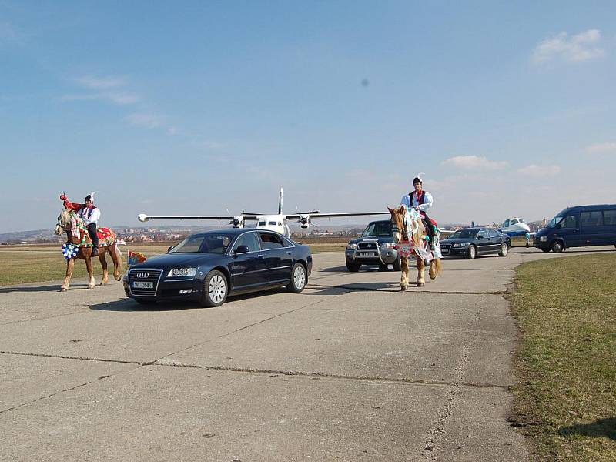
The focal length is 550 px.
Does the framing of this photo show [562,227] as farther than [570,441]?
Yes

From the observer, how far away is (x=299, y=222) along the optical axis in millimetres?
50750

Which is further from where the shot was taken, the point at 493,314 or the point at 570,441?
the point at 493,314

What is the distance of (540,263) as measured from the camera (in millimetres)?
20641

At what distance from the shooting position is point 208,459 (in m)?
3.59

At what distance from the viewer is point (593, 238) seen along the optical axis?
31.3 m

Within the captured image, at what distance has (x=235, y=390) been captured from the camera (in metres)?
5.13

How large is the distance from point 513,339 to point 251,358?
3.46 m

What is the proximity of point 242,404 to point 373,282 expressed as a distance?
10.6 meters

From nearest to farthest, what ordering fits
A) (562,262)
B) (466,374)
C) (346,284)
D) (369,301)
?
(466,374), (369,301), (346,284), (562,262)

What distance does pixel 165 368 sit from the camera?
236 inches

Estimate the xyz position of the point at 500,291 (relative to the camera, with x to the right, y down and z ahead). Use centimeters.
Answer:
(434, 136, 1242)

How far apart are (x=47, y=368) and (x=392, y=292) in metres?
8.17

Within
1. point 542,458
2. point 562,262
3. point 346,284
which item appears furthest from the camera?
point 562,262

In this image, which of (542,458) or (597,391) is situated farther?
(597,391)

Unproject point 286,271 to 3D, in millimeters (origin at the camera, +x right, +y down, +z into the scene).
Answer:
(-492, 940, 12844)

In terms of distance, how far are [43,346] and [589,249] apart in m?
36.4

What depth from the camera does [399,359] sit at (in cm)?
626

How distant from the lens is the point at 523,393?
15.9ft

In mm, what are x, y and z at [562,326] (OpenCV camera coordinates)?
(3546, 1336, 7695)

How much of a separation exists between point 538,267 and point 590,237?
1524 centimetres

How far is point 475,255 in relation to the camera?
88.9 ft

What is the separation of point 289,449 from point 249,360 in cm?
260
